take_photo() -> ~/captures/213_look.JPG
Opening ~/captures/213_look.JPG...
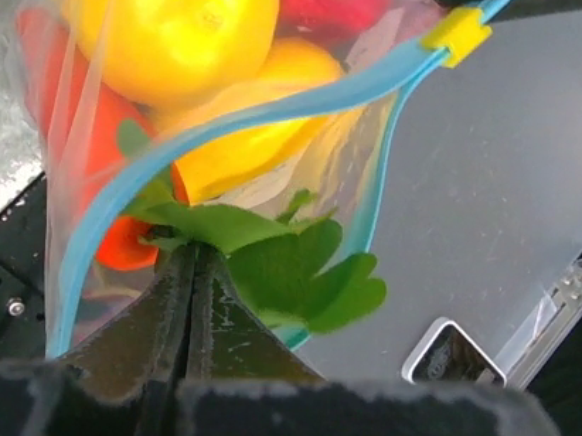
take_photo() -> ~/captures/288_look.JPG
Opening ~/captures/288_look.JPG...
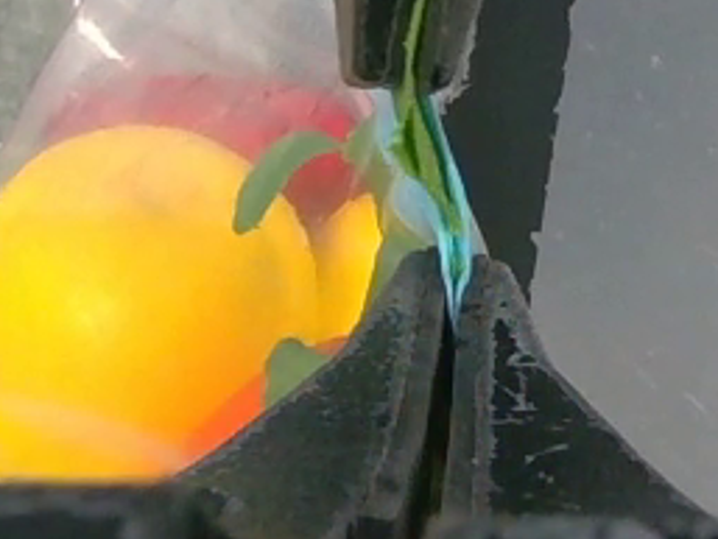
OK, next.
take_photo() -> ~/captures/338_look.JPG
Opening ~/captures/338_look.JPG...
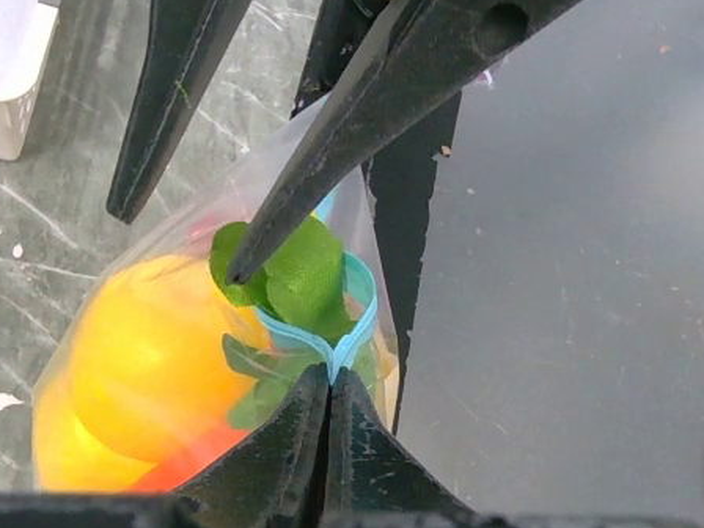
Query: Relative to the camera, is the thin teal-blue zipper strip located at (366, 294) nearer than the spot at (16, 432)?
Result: yes
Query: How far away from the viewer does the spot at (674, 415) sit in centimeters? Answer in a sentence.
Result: The estimated depth of the spot at (674, 415) from the camera is 52.4 centimeters.
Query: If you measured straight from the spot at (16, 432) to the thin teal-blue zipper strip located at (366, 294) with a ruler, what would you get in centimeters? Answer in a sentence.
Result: The vector from the spot at (16, 432) to the thin teal-blue zipper strip located at (366, 294) has a length of 29.1 centimeters.
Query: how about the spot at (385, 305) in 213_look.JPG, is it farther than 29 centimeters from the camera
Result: yes
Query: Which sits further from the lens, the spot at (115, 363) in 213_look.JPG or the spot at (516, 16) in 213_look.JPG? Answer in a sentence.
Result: Comparing how far the spot at (516, 16) in 213_look.JPG and the spot at (115, 363) in 213_look.JPG are from the camera, the farther is the spot at (516, 16) in 213_look.JPG.
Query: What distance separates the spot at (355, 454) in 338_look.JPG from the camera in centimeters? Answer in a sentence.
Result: The estimated depth of the spot at (355, 454) in 338_look.JPG from the camera is 9.3 centimeters.
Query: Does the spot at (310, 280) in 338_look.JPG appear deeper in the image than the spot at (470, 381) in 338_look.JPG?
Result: no
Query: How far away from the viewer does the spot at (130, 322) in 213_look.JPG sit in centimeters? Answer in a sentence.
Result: From the lens, the spot at (130, 322) in 213_look.JPG is about 9.4 centimeters away.
